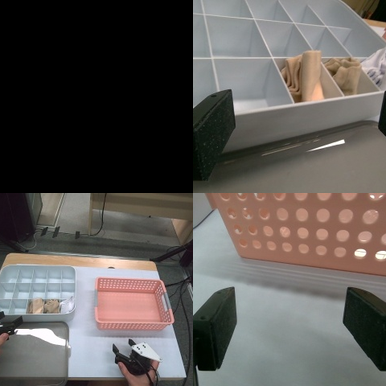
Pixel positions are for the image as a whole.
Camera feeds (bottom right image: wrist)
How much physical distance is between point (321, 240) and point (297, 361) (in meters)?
0.09

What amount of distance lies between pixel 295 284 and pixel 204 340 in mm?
102

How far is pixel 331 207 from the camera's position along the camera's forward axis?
0.387ft

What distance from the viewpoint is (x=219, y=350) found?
71 mm

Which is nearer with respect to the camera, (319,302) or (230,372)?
(230,372)

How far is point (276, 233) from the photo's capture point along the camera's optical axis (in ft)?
0.48

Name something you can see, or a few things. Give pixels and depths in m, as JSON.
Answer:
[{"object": "bare white counter", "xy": [287, 326], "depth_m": 0.131}]

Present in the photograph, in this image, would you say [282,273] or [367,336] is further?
[282,273]

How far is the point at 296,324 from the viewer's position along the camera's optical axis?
0.13m

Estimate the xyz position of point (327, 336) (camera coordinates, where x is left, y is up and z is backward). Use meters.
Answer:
(-0.026, -0.033, -0.124)

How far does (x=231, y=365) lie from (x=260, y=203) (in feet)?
0.39

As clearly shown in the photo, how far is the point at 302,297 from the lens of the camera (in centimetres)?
14.7

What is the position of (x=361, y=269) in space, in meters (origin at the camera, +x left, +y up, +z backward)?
(-0.061, 0.017, -0.154)

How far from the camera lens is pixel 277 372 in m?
0.11

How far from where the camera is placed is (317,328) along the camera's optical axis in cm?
12.8

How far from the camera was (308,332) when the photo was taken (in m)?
0.13

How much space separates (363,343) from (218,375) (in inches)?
3.60
